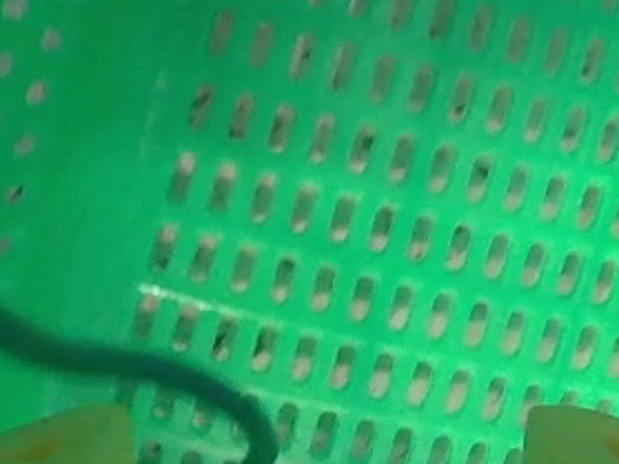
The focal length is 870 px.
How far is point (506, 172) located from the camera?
0.469 feet

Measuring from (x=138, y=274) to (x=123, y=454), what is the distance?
1.94 inches

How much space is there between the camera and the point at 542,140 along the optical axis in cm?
14.2

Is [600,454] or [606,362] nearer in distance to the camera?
[600,454]

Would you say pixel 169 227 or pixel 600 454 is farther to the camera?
pixel 169 227

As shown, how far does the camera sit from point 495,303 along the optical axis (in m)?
0.149

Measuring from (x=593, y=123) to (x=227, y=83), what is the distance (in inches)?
2.40

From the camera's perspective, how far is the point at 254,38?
13.3 cm

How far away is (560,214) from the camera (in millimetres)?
146

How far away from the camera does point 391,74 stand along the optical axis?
13.7cm

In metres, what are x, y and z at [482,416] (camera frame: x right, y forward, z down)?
(0.030, 0.153, 0.031)

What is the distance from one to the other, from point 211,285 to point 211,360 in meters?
0.013

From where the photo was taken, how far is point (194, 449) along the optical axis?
0.148 metres

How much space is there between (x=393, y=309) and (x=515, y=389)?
0.026 m

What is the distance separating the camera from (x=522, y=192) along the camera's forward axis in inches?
5.68

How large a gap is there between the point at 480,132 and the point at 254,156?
1.45 inches

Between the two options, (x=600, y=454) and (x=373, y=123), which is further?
(x=373, y=123)

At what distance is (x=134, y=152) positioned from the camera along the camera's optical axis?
0.437ft

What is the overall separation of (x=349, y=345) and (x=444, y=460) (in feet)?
0.090

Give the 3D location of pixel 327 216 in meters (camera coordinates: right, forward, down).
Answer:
(0.003, 0.141, -0.003)

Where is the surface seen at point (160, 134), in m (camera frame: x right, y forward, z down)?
(-0.023, 0.134, -0.015)
